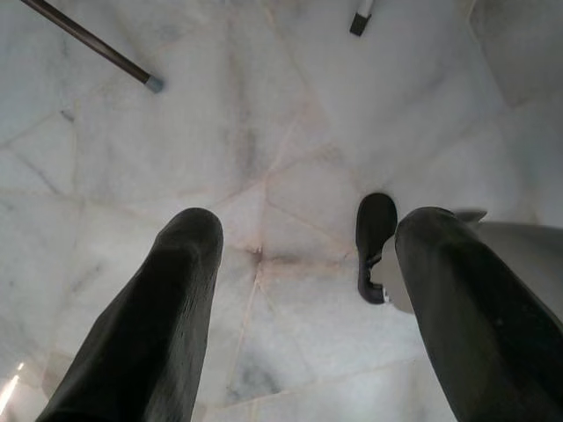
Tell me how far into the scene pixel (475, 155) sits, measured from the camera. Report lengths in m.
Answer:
roughly 0.590 m
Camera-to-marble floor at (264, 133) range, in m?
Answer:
roughly 0.624 m
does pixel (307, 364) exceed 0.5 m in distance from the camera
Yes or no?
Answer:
yes
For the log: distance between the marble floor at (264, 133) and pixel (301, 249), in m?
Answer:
roughly 0.214 m
